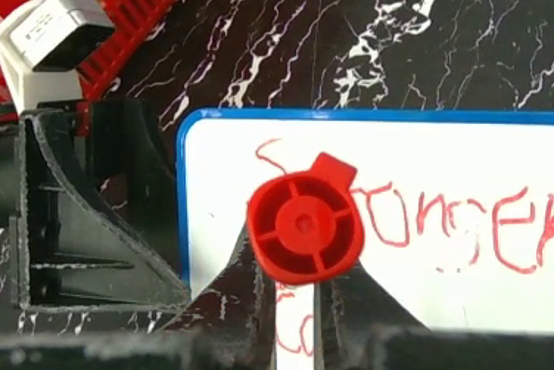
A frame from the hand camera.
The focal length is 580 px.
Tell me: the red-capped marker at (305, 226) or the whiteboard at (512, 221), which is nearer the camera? The red-capped marker.
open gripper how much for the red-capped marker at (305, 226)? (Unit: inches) 0.6 in.
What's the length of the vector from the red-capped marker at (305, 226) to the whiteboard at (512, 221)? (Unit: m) 0.186 m.
